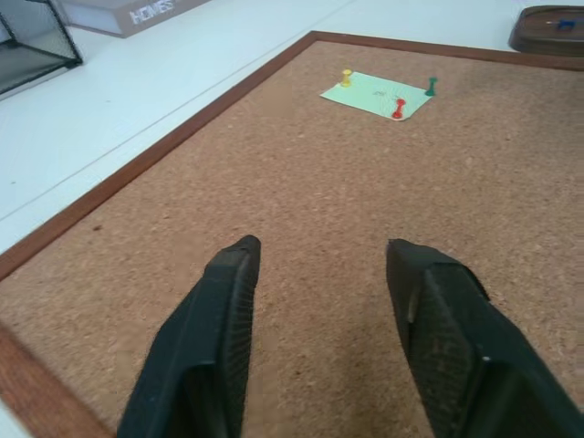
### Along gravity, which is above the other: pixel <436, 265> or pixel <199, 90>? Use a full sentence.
Of pixel <436, 265> and pixel <199, 90>, pixel <436, 265> is higher.

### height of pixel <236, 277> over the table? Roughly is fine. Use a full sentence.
Pixel <236, 277> is 0.09 m above the table.

